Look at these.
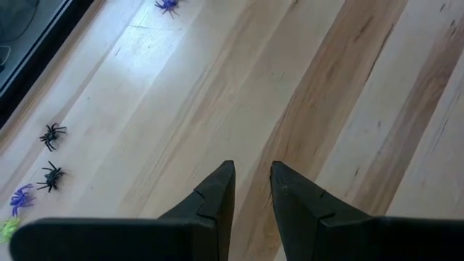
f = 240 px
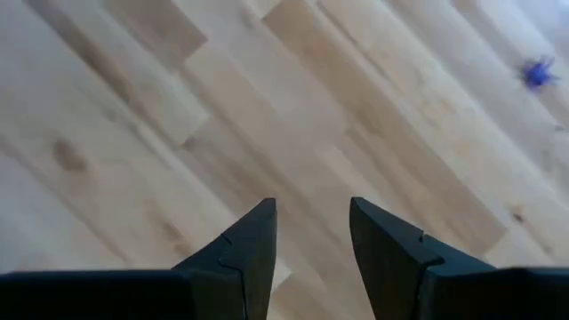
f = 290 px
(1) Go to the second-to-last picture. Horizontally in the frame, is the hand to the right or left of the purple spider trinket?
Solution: right
